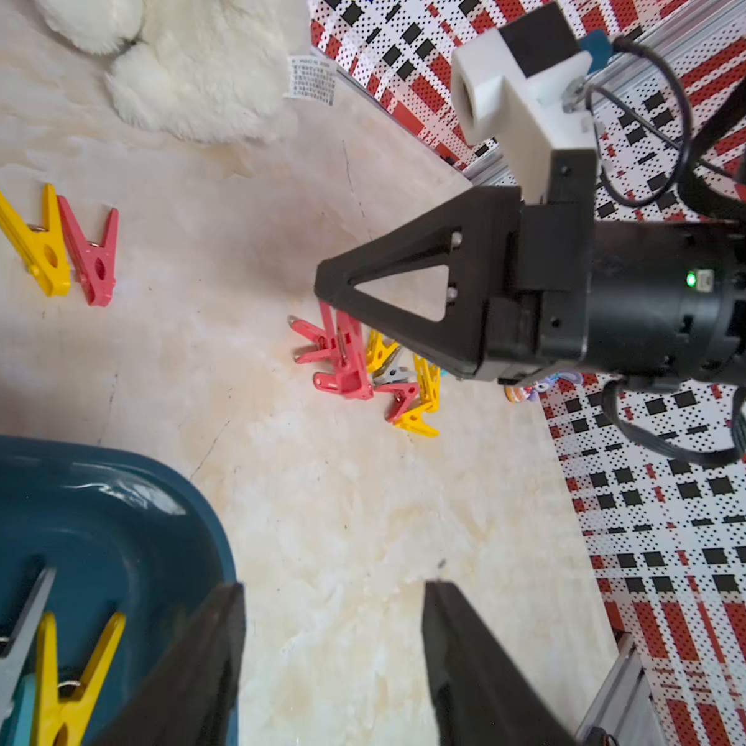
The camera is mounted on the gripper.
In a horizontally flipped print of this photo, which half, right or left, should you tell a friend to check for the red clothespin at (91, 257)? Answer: Right.
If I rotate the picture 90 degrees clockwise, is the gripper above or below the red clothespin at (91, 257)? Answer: Below.
